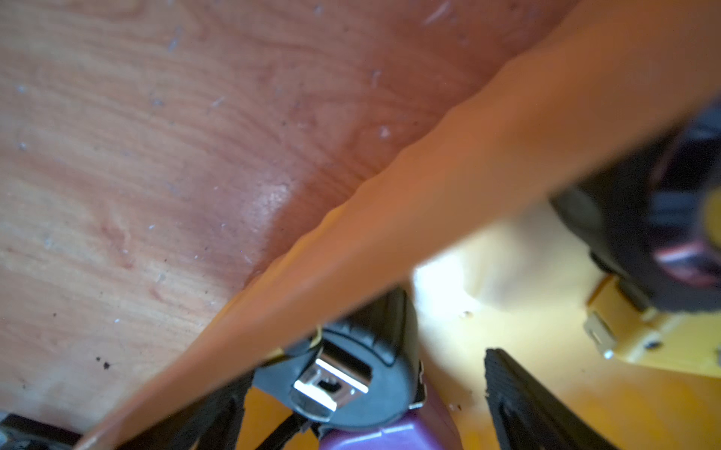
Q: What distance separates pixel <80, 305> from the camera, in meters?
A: 0.145 meters.
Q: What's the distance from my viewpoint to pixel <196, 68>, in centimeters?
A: 7.7 centimeters.
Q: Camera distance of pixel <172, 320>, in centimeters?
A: 14.2 centimeters.
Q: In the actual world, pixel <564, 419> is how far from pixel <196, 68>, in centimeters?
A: 13.2 centimeters.
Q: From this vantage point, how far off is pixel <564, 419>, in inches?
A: 2.3 inches.
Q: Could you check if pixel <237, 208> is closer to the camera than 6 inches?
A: Yes.
